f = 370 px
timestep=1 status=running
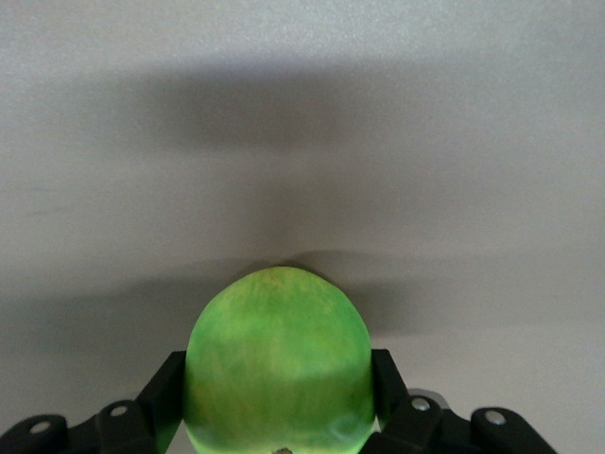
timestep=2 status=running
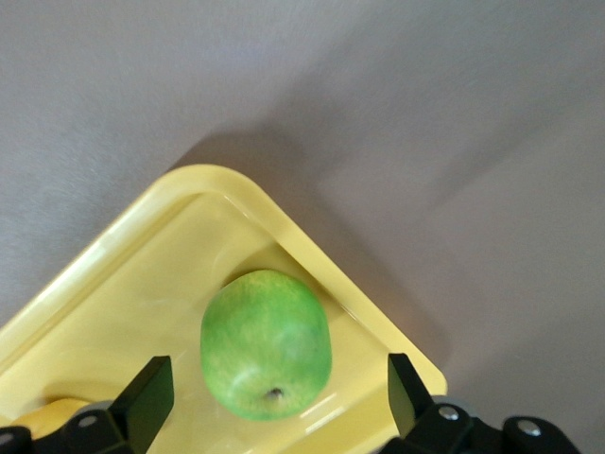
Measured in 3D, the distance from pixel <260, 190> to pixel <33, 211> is 134mm.
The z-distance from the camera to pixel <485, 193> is 234mm.
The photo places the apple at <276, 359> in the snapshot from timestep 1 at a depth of 122mm.
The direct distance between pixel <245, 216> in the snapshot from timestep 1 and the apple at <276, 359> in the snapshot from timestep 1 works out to 67mm.
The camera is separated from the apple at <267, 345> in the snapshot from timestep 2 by 185mm.
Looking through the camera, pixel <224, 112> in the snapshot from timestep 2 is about 193mm away.
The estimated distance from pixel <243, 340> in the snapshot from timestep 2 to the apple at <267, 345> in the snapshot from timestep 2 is 12mm.
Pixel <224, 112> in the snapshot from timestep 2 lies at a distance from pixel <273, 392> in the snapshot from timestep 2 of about 151mm.
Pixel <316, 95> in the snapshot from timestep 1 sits 142mm from the camera.
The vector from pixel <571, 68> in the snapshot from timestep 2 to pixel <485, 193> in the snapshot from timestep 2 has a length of 81mm.
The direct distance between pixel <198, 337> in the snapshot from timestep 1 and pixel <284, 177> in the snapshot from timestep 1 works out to 72mm.
